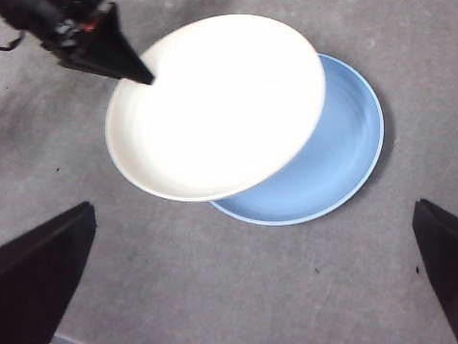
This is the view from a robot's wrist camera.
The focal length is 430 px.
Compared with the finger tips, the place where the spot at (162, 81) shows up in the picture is higher.
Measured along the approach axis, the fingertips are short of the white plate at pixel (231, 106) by 264 millimetres.
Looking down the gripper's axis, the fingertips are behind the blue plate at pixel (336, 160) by 273 millimetres.
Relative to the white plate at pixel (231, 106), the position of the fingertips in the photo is lower.
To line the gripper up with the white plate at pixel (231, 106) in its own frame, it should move 20 millimetres to the left and 67 millimetres down.
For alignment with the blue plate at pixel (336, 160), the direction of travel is right.
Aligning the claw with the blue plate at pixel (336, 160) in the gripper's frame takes 81 millimetres to the right and 127 millimetres down.
